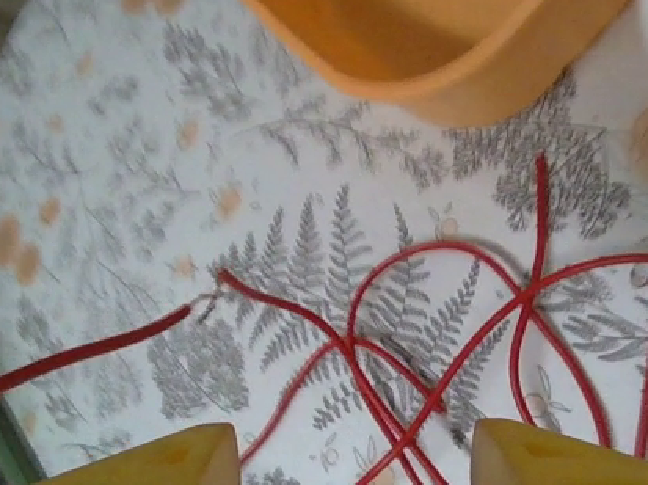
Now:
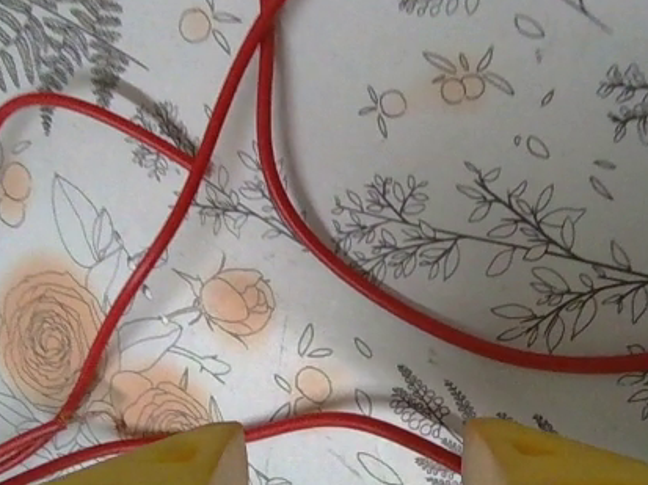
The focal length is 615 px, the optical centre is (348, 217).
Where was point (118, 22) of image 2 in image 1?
[475, 387]
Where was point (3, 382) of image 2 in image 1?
out of view
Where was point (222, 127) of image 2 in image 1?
hidden
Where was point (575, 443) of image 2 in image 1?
on the gripper
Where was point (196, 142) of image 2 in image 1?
out of view
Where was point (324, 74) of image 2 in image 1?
hidden
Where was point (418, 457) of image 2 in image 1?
out of view
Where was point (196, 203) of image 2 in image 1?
out of view
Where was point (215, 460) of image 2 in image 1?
on the gripper
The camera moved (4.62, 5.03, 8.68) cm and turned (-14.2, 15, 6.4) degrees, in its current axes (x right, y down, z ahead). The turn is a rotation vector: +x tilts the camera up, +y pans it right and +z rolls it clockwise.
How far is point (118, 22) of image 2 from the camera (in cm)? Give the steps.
Match in image 1: (475, 387)
Lens distortion: small
With the camera's turn undone = (475, 387) rotated by (14.2, -15, -6.4) degrees = (319, 223)
Shift in x = 319 - 118 = 201 px
Pixels from centre = 319 - 348 = -29 px
Depth = (focal length · move right - pixels from centre · move ahead) / shift = (615 · 4.62 - (-29) · 8.68) / 201 = (2841.3 - (-251.72)) / 201 = 3093.02 / 201 = 15.4 cm
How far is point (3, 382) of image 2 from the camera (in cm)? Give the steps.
Match in image 1: out of view, so can't triangulate
Estimated depth ≈ 16.8 cm
